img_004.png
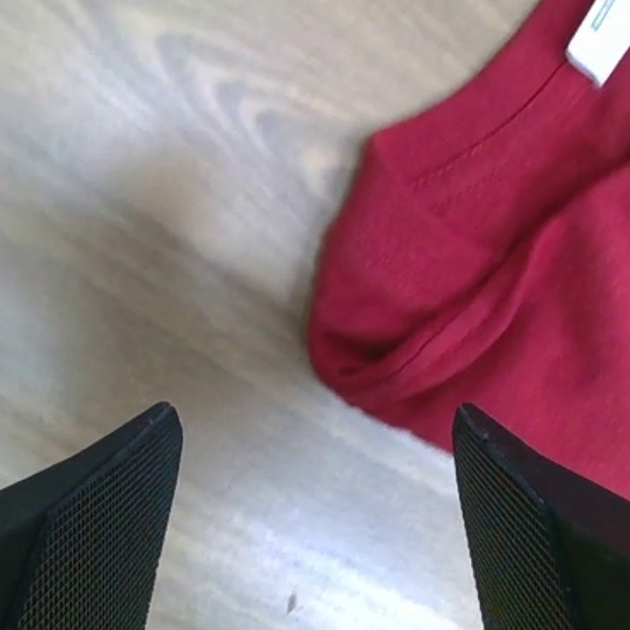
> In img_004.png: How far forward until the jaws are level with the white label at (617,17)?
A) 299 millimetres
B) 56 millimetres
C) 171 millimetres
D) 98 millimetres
D) 98 millimetres
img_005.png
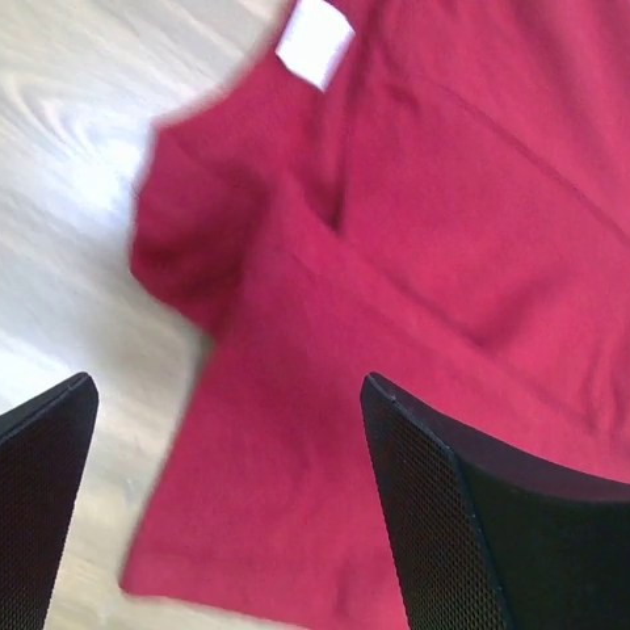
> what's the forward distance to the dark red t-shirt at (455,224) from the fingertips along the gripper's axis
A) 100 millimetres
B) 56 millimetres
A) 100 millimetres
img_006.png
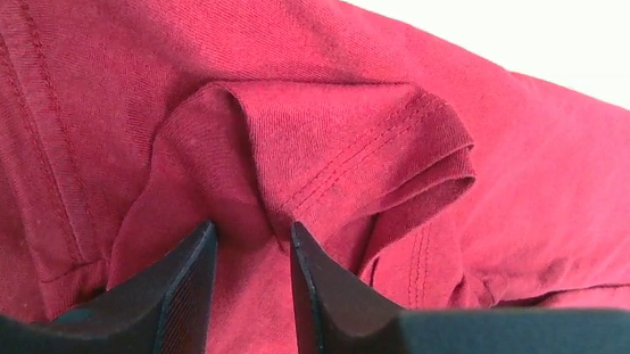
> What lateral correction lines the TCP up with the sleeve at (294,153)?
Right: 14 millimetres
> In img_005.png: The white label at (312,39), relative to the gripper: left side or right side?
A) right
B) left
A) right
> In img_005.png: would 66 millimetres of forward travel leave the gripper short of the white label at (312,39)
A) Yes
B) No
A) Yes
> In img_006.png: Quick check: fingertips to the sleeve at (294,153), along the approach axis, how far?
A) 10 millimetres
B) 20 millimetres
A) 10 millimetres
